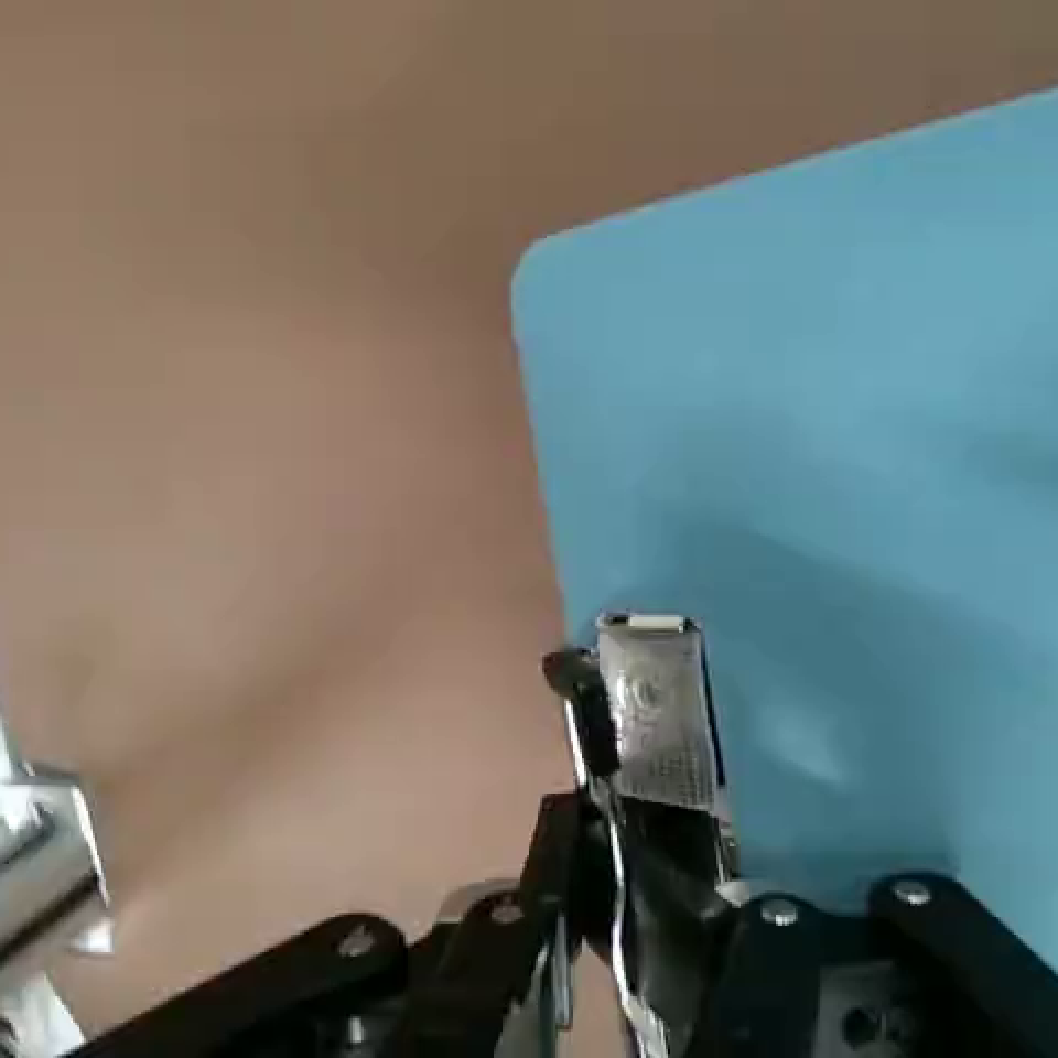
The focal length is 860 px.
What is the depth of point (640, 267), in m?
0.131
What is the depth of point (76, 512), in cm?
30.3
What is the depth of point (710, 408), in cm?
12.7
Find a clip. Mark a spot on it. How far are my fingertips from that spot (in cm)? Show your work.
Where the fingertips would meet: pixel (599, 831), depth ≈ 15.6 cm
Clip: pixel (660, 710), depth ≈ 12.6 cm
Forward = object depth − fingertip depth = 12.6 − 15.6 = -3.0 cm
Right of the fingertips ≈ 1.1 cm
Down from the fingertips ≈ -2.8 cm
Straight-line distance = √(forward² + right² + down²) = √((-3.0)² + 1.1² + (-2.8)²) = 4.2 cm
